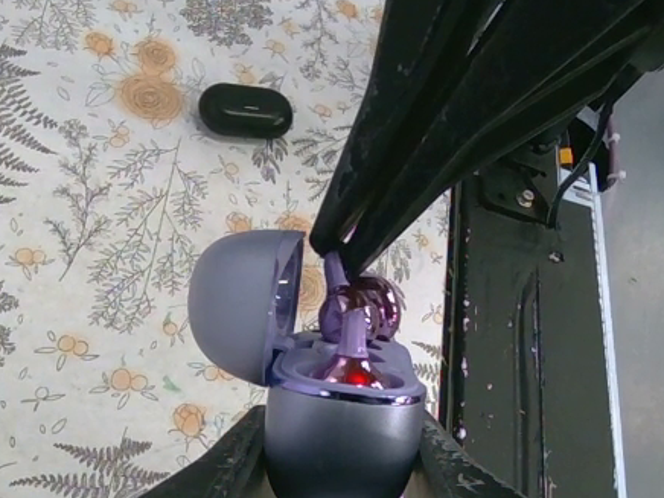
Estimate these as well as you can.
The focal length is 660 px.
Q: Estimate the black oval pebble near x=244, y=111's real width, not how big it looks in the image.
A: 3.7 cm
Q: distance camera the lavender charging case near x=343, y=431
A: 10.3 cm
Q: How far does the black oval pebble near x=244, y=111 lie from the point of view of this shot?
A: 45.5 cm
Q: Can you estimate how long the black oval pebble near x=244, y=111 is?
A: 6.5 cm
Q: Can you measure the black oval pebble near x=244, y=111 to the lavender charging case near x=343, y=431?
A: 39.8 cm
